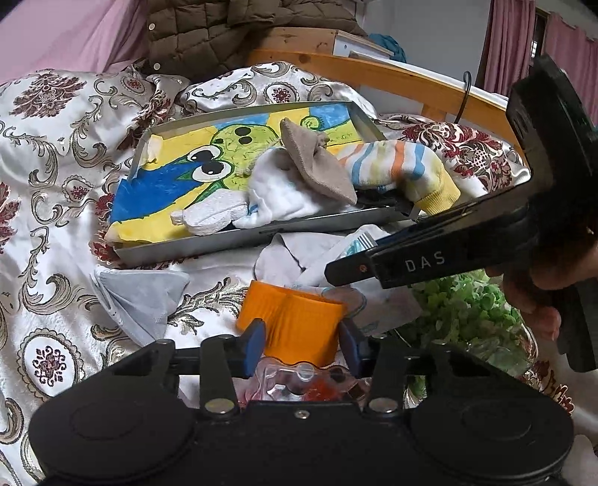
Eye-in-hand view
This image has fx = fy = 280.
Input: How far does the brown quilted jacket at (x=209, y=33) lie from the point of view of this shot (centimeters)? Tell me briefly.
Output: The camera is separated from the brown quilted jacket at (x=209, y=33) by 51.7 centimeters.
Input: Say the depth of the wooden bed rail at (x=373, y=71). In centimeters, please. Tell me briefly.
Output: Measured from the camera, the wooden bed rail at (x=373, y=71) is 45.9 centimeters away.
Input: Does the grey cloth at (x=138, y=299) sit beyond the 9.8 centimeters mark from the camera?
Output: yes
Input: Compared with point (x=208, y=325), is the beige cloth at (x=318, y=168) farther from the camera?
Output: yes
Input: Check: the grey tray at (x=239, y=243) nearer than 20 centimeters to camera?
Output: no
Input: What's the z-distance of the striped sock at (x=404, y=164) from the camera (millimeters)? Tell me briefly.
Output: The striped sock at (x=404, y=164) sits 269 millimeters from the camera.
